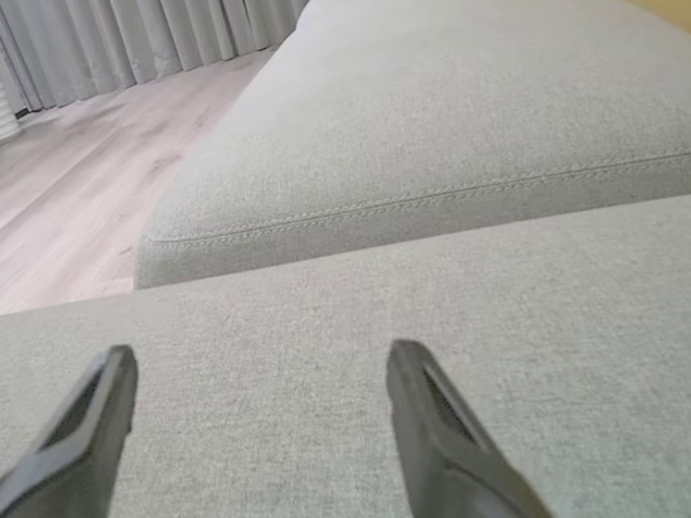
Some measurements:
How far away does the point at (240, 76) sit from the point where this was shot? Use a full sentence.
From where the picture was taken, the point at (240, 76) is about 117.7 in away.
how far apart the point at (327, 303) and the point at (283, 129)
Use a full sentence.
In the real scene, the point at (327, 303) and the point at (283, 129) are separated by 14.5 in, point to point.
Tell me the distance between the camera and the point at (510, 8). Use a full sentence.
From the look of it, the point at (510, 8) is 33.8 in from the camera.
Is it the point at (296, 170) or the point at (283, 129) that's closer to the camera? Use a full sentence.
Between the point at (296, 170) and the point at (283, 129), the one closer to the camera is the point at (296, 170).
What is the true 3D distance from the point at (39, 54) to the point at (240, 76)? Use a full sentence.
The vector from the point at (39, 54) to the point at (240, 76) has a length of 56.8 in.
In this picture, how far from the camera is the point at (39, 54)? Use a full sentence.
The point at (39, 54) has a depth from the camera of 139.4 in.
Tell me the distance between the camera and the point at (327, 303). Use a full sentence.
The point at (327, 303) has a depth from the camera of 11.3 in.
